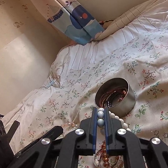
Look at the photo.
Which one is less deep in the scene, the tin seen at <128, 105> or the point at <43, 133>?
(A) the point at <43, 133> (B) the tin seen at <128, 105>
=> B
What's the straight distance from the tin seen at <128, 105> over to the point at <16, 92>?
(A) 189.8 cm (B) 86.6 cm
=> B
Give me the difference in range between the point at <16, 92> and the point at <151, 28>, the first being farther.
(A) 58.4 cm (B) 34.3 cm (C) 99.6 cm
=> B
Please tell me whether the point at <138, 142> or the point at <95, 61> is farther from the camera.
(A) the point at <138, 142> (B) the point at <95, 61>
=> B
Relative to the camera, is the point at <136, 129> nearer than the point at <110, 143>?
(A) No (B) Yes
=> A
